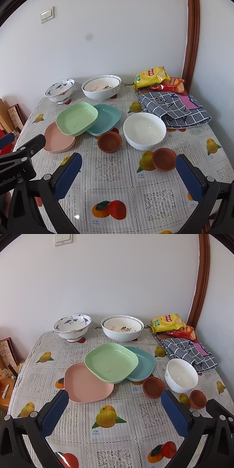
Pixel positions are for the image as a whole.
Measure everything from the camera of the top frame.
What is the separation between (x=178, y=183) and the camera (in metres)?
0.219

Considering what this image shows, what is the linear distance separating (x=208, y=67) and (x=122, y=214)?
724 millimetres

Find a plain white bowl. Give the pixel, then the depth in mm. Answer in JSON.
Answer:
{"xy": [144, 130], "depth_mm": 343}

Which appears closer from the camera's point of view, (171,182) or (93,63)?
(171,182)

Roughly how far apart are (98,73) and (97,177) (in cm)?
53.9

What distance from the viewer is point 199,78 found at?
1.642 ft

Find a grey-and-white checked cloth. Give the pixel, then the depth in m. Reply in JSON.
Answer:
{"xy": [173, 107], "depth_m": 0.400}

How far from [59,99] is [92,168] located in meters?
0.381

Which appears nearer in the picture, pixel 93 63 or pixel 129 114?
pixel 129 114

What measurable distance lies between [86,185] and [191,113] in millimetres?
440

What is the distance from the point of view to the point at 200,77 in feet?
1.601

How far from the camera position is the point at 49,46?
0.459 metres

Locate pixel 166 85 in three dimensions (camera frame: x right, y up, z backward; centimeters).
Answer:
(23.8, 15.7, -49.2)

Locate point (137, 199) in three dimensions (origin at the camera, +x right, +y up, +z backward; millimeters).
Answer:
(45, -200, -210)

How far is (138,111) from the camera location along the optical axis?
446 millimetres

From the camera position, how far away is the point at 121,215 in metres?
0.182

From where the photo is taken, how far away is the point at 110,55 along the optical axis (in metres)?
0.545

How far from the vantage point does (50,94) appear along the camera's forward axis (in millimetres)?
545

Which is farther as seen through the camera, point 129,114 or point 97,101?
point 97,101
